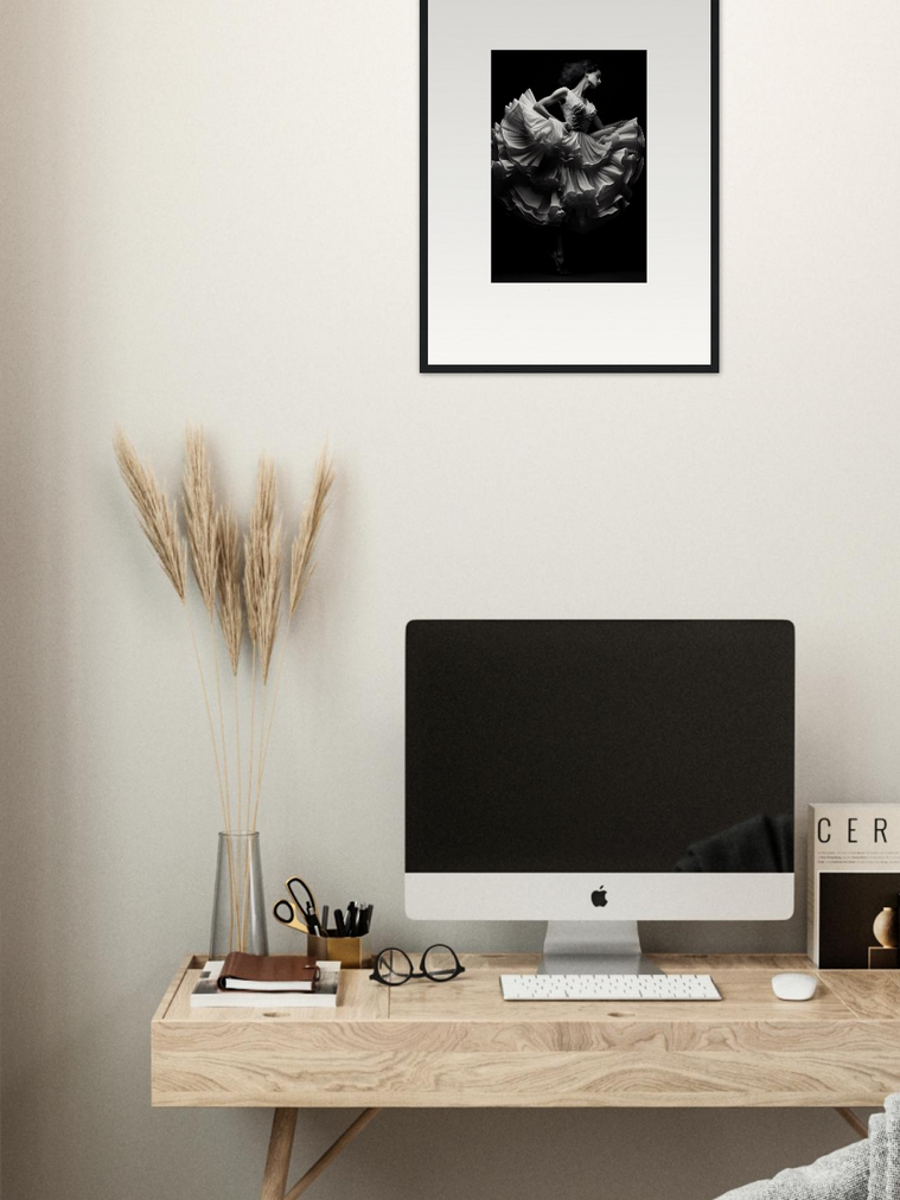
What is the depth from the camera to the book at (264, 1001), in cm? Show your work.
Edge pixels: (193, 985), (339, 986)
Real size across the view ≈ 19.3 cm
Apparent size = √((339 - 193)² + (986 - 985)²) = 146 px
Focal length ≈ 1460 px
Distance from the camera = focal length · real size / apparent size = 1460 · 19.3 / 146 = 193.0 cm
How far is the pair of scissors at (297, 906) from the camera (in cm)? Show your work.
Edge pixels: (298, 877), (298, 930)
Real size across the view ≈ 7.8 cm
Apparent size = 930 - 877 = 53 px
Distance from the camera = focal length · real size / apparent size = 1460 · 7.8 / 53 = 214.9 cm
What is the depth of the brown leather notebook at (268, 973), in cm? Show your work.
Edge pixels: (221, 970), (320, 973)
Real size across the view ≈ 13.4 cm
Apparent size = √((320 - 221)² + (973 - 970)²) = 99 px
Distance from the camera = focal length · real size / apparent size = 1460 · 13.4 / 99 = 197.6 cm
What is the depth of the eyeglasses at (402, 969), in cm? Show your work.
Edge pixels: (372, 969), (461, 963)
Real size across the view ≈ 12.9 cm
Apparent size = √((461 - 372)² + (969 - 963)²) = 89 px
Distance from the camera = focal length · real size / apparent size = 1460 · 12.9 / 89 = 211.6 cm
